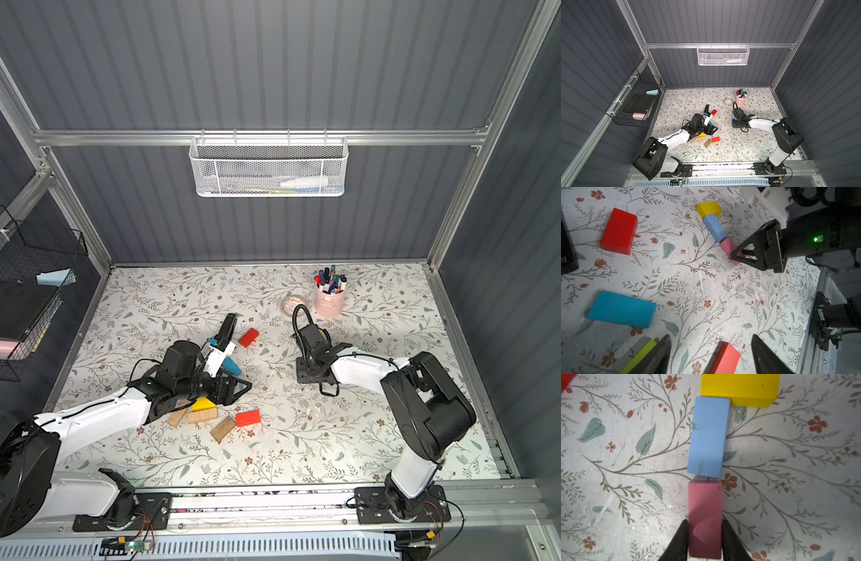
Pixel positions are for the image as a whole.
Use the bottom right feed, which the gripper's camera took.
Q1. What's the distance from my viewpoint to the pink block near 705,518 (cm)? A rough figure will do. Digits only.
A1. 9

